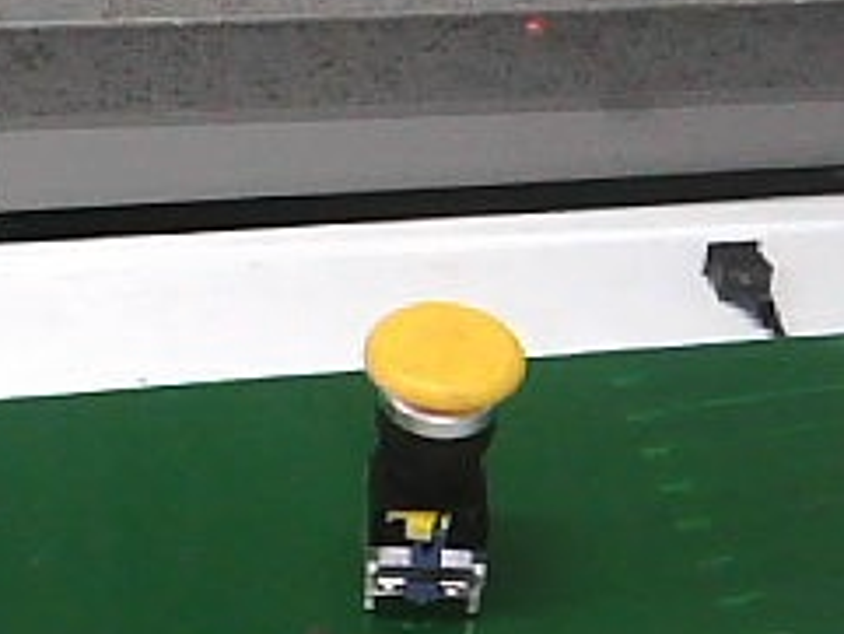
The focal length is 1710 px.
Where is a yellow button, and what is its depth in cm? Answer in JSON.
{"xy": [443, 359], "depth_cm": 40.2}
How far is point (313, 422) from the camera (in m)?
0.49
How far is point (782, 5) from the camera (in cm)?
66.2
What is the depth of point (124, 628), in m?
0.43
